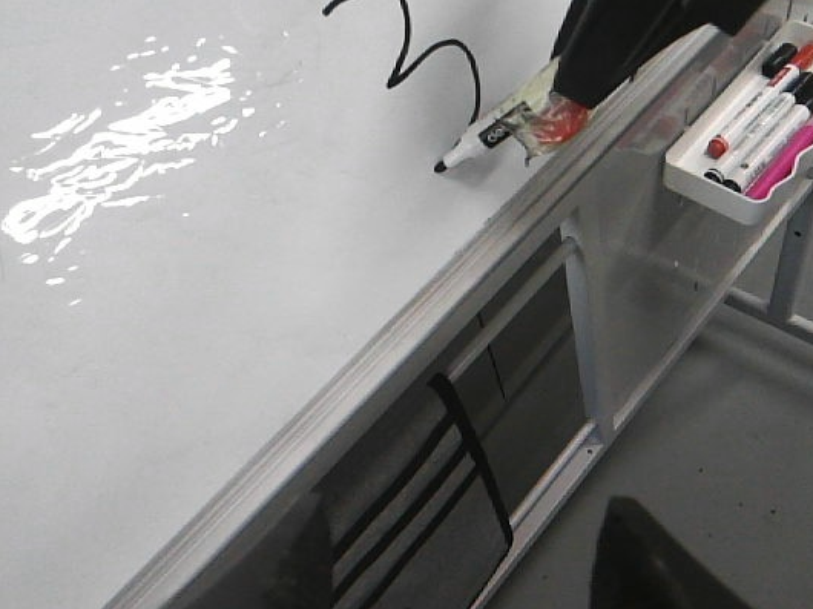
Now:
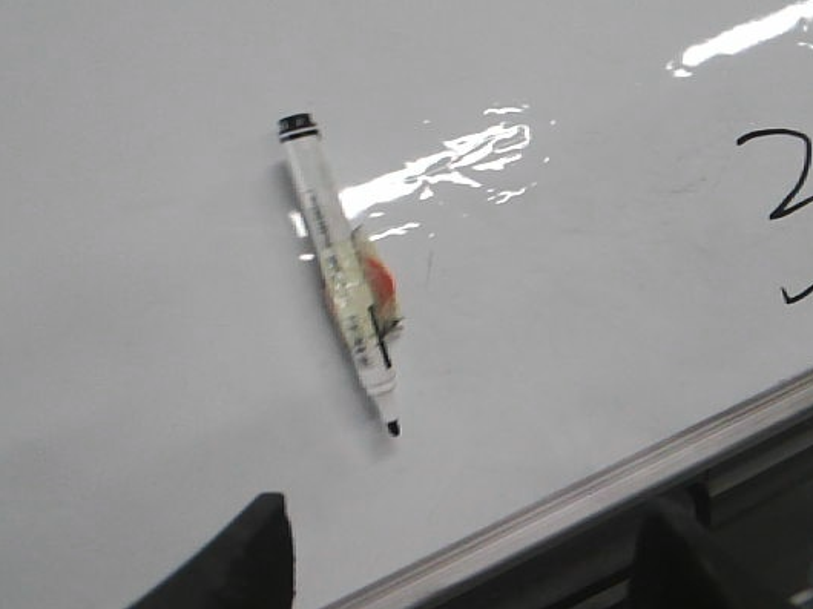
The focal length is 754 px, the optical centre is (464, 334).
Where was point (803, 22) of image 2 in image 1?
out of view
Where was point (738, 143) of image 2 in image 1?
[325, 14]
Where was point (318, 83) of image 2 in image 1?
out of view
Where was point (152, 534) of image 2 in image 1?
out of view
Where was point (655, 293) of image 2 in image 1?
[293, 203]
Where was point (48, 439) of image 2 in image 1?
out of view
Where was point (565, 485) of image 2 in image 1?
[269, 437]
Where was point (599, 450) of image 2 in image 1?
[293, 387]
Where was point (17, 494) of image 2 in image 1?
out of view
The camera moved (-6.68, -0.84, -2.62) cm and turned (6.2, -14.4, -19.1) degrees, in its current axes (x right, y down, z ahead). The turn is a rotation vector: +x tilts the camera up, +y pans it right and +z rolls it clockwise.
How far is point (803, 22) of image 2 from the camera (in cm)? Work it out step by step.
In image 1: out of view, so can't triangulate
Estimated depth ≈ 36.4 cm
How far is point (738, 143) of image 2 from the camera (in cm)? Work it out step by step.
In image 1: (325, 14)
Lens distortion: small
Corrected for the turn = (325, 14) rotated by (-6.2, 14.4, 19.1) degrees = (609, 109)
Disparity in x = 609 - 738 = -129 px
Pixels from centre = 609 - 464 = 145 px
Depth = (focal length * move right - pixels from centre * move ahead) / disparity = (754 * (-6.68) - 145 * (-2.62)) / (-129) = (-5036.72 - (-379.9)) / (-129) = -4656.82 / (-129) = 36.1 cm
